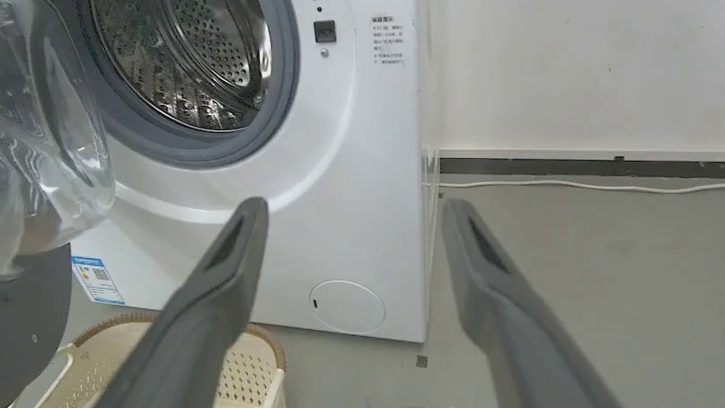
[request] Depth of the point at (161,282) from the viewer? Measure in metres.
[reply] It's roughly 0.711 m from the lens.
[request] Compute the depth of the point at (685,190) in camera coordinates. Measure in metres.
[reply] Roughly 0.961 m from the viewpoint.
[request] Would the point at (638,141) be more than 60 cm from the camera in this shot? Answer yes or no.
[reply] Yes
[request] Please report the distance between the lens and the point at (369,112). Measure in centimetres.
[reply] Roughly 46.9 cm from the viewpoint.
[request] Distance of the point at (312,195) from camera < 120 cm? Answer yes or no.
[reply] Yes
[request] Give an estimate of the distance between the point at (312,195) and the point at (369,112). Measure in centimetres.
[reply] Estimated: 13.6 cm.
